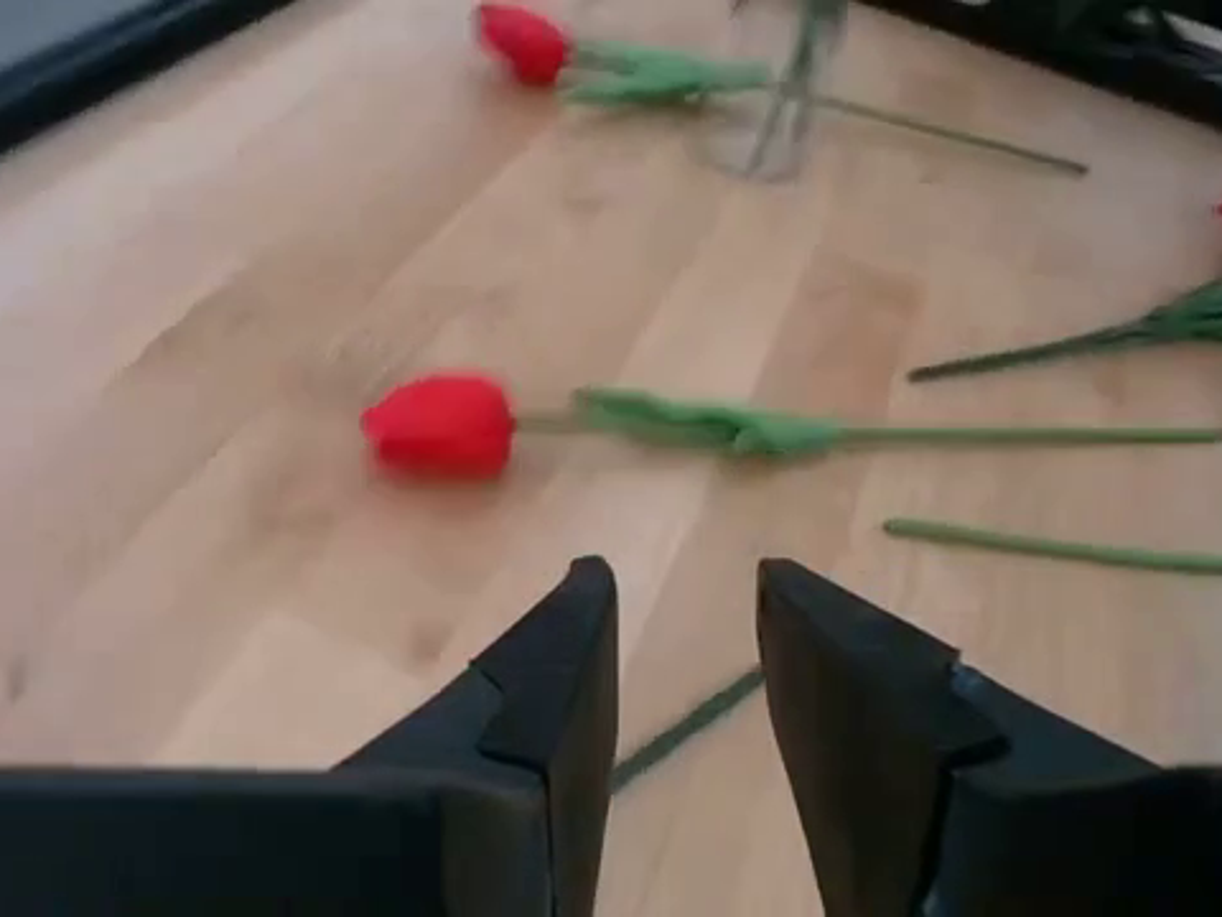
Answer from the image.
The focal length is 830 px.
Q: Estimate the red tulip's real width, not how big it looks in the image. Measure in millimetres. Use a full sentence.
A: Width-wise, the red tulip comes in at 32 mm.
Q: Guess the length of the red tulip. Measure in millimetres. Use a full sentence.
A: The estimate for the length of the red tulip is 45 mm.
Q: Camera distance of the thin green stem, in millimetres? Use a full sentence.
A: The thin green stem lies at roughly 227 mm from the camera.
